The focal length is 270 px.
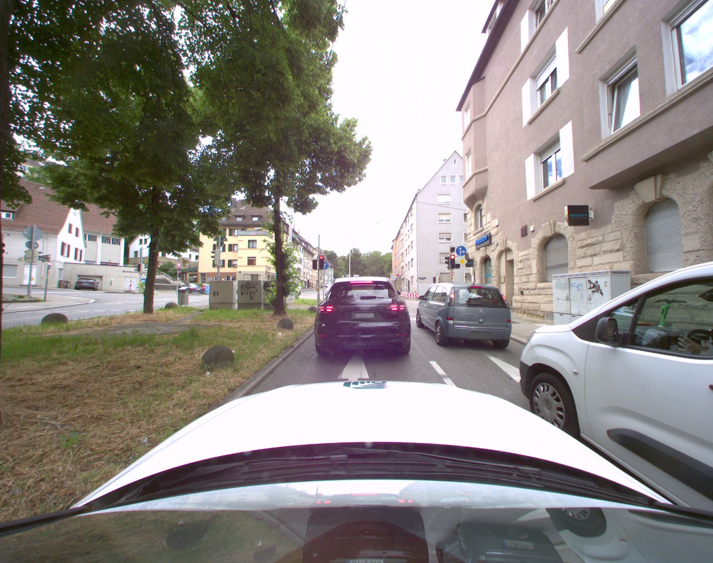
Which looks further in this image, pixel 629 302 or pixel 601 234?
pixel 601 234

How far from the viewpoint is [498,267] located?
554 inches

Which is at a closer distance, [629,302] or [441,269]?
[629,302]

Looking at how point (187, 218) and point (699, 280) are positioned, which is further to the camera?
point (187, 218)

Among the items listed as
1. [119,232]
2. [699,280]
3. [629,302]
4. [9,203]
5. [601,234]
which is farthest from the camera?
[119,232]

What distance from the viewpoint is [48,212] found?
32232mm

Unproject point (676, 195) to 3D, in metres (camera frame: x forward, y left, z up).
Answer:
(5.81, -6.85, 1.82)

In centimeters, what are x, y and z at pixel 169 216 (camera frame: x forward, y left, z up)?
(882, 634, 208)

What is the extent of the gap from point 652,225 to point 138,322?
48.9ft

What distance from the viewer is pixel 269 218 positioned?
10187 mm

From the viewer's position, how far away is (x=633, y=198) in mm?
6765

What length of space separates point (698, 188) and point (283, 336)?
9560mm

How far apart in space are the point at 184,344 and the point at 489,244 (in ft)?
48.2

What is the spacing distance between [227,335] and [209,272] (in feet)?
167

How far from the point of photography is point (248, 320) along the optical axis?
8898mm

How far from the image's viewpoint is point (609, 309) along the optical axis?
87.0 inches

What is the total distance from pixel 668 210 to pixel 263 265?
47428mm

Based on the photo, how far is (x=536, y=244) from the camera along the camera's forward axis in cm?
1068

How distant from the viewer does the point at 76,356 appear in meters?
4.09

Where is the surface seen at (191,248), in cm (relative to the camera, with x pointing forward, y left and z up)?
(952, 608, 112)

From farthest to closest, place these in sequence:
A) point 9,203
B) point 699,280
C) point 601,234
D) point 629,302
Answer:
point 601,234
point 9,203
point 629,302
point 699,280

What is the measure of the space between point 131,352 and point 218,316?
16.9 feet

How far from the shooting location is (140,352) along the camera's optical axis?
460cm
